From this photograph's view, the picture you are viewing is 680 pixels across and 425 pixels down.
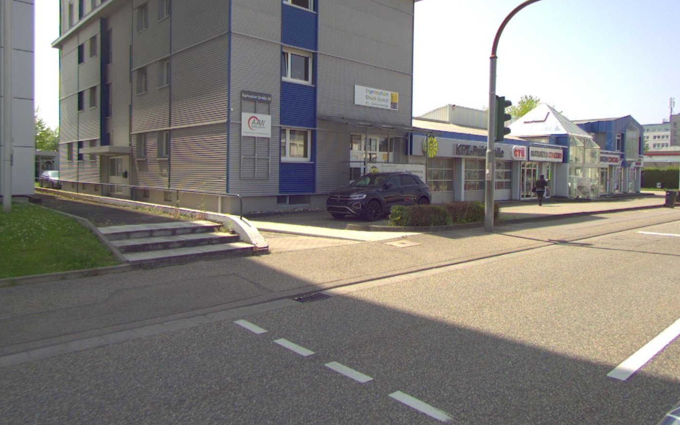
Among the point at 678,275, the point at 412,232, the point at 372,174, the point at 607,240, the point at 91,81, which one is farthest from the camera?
the point at 91,81

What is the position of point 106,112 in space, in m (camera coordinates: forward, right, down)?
(25.58, -13.14, -5.36)

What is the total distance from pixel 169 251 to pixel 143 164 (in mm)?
15621

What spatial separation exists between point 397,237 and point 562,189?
2938cm

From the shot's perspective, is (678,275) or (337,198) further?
(337,198)

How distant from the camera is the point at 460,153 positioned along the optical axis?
25671 mm

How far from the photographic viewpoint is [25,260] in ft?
19.9

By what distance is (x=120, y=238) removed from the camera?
752 centimetres

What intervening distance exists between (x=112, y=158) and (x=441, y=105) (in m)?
23.0

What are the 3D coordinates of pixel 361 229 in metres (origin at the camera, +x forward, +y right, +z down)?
(12.13, 0.53, 0.40)

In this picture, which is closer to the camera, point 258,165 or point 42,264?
point 42,264

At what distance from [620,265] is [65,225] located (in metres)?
9.38

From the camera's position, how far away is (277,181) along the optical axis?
17588mm

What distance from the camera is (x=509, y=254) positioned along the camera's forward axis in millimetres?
9841

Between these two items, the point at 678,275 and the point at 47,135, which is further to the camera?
the point at 47,135

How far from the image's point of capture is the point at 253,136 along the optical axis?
1670cm

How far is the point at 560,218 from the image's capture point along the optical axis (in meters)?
16.6

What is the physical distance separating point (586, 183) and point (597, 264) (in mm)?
29224

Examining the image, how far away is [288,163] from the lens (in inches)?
710

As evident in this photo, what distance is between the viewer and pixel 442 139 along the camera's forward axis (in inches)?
961

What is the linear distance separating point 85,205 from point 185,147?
6.40 m

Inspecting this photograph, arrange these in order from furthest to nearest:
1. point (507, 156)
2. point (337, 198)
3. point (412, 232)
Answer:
point (507, 156) > point (337, 198) > point (412, 232)

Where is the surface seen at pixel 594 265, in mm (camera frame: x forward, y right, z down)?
(8705, 4330, 859)
